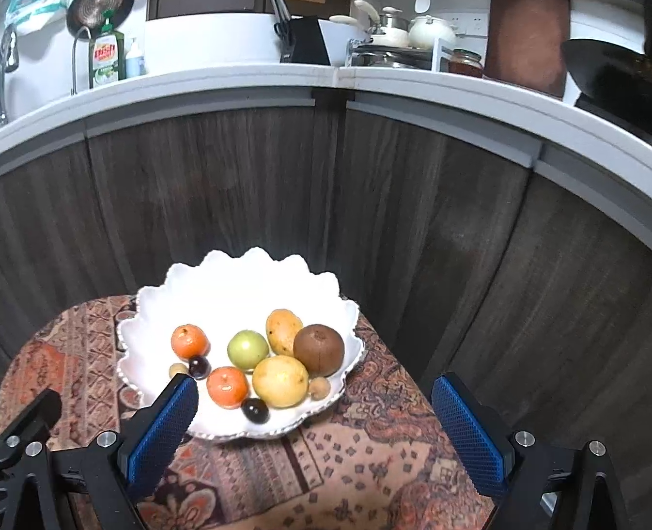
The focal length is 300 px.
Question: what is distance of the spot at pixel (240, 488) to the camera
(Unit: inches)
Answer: about 8.6 in

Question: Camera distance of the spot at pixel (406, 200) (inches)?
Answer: about 16.4 in

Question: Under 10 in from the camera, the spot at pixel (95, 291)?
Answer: no

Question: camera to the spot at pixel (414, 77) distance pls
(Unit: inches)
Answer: about 12.4 in

